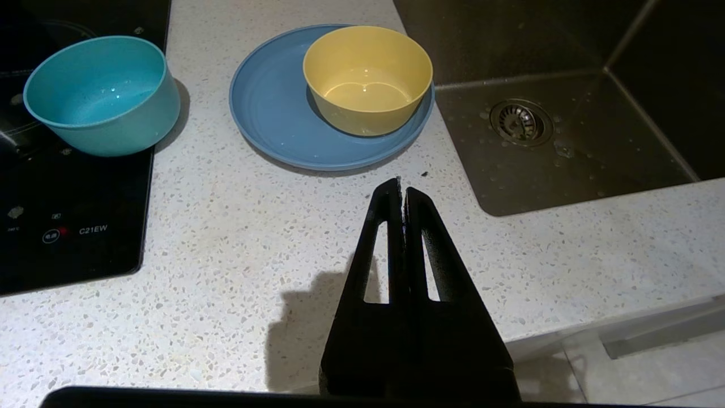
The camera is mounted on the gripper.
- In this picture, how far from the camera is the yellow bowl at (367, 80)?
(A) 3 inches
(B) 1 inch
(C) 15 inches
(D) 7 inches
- (C)
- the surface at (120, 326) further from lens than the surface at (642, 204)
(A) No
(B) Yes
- (A)
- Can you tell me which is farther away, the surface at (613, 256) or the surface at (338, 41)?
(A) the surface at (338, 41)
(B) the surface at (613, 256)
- (A)
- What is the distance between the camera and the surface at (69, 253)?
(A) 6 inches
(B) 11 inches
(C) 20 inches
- (B)
